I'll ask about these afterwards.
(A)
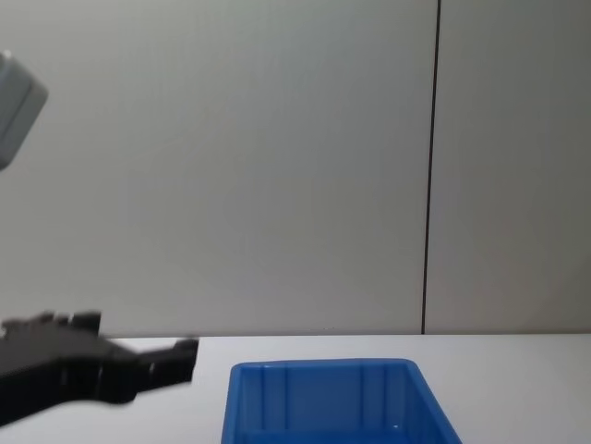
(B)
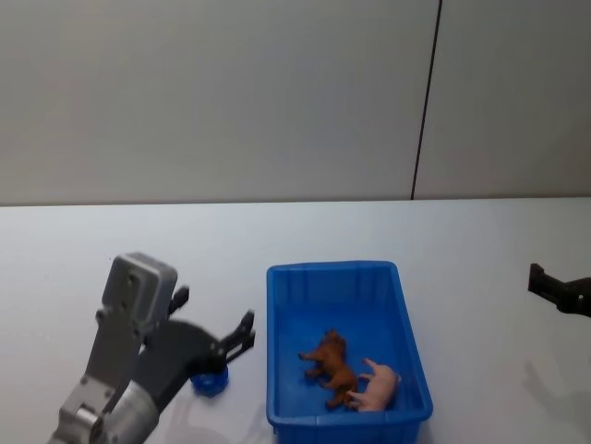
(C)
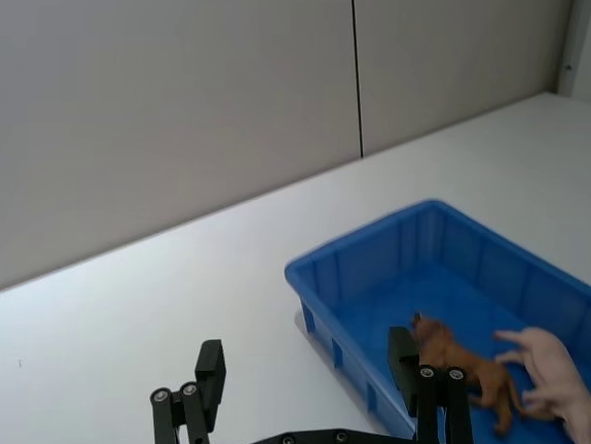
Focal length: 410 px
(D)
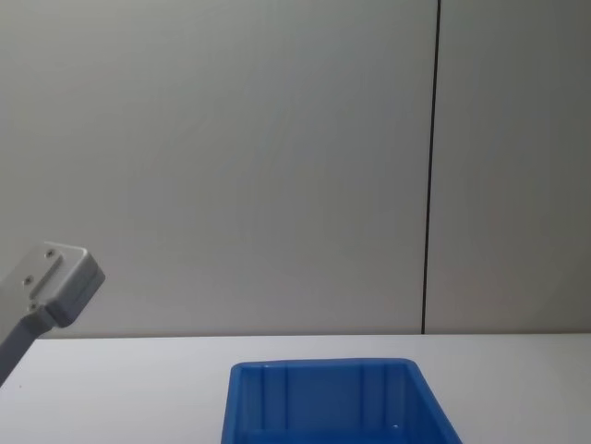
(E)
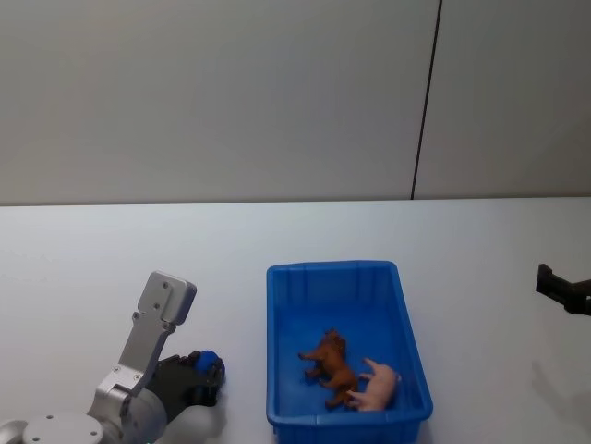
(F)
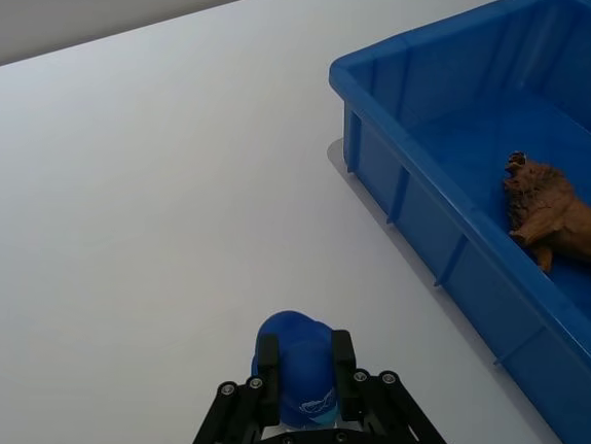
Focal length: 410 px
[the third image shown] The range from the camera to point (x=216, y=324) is forty-one centimetres.
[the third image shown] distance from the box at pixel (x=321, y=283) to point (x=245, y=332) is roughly nine centimetres
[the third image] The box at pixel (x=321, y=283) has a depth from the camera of thirty-eight centimetres.
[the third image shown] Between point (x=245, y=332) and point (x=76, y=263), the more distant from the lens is point (x=76, y=263).
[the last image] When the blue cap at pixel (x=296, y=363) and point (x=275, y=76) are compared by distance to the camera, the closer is the blue cap at pixel (x=296, y=363).
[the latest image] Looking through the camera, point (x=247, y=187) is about twenty-seven centimetres away.
